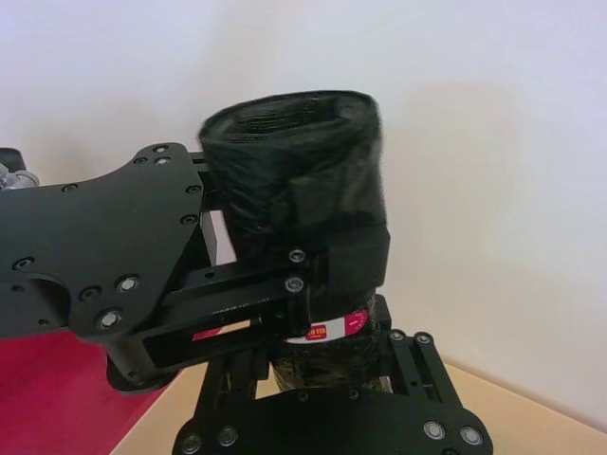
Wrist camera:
Would the spot at (557, 374) be more than 100 millimetres from the camera in this shot?
Answer:
Yes
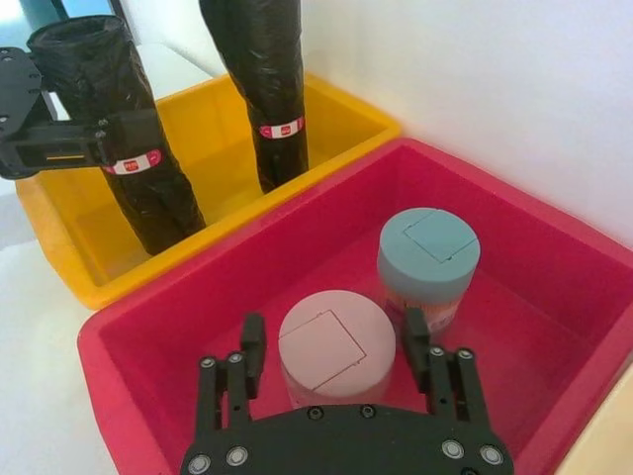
Would the spot at (489, 211) be more than 200 millimetres from the camera in this shot?
Answer:
Yes
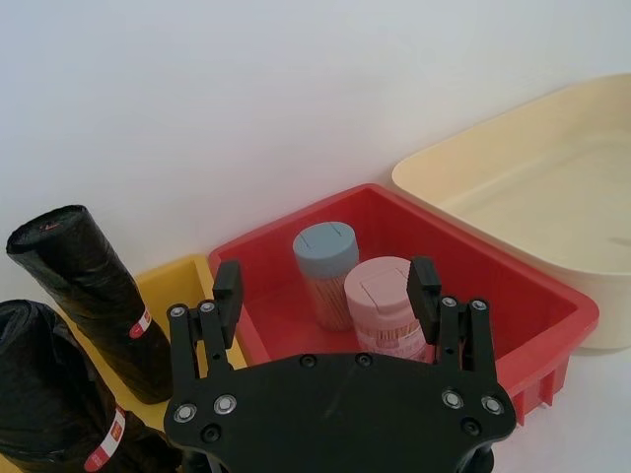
Would the spot at (239, 378) be more than 80 millimetres from the camera in this shot?
Answer:
Yes
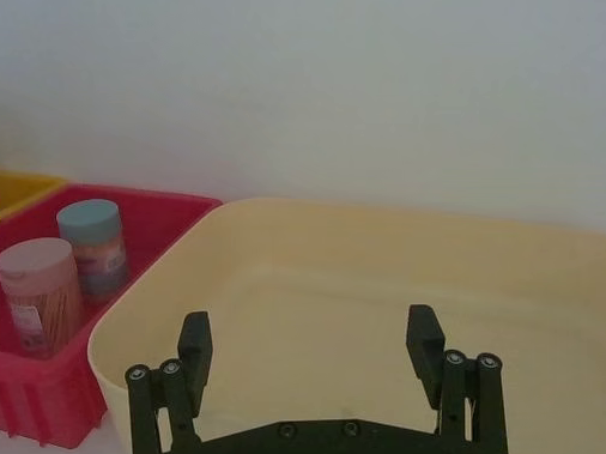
Would the wide cream bin located at (266, 231) be more than 200 millimetres from the camera in this shot?
Answer:
Yes
